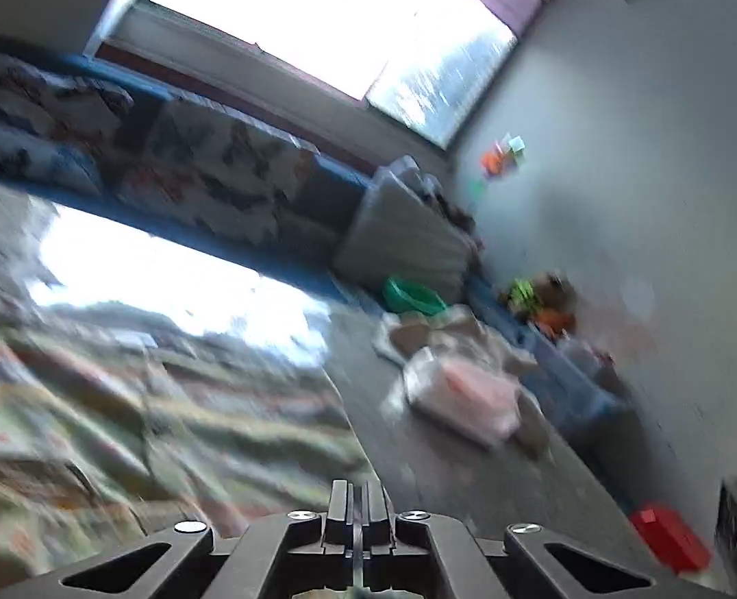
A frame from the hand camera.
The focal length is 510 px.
Camera distance of pixel (619, 146), in m? Roughly is fine.
It's about 2.1m away.
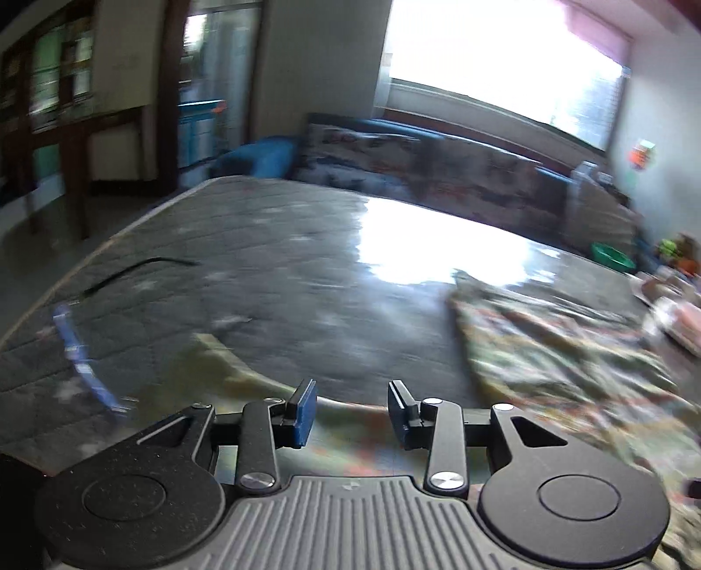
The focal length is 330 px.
Camera distance of pixel (587, 264), in m? Roughly is fine.
It's about 0.5m away.
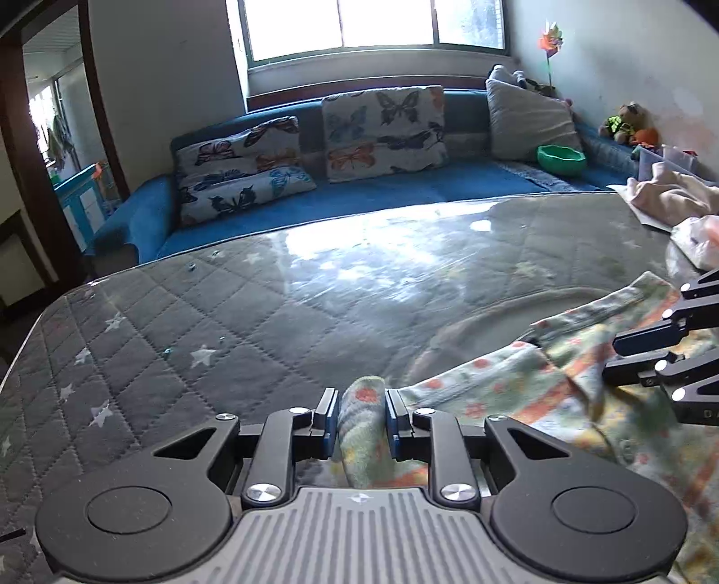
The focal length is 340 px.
Camera distance of pixel (149, 440), in m? Roughly is fine.
It's about 0.2m away.
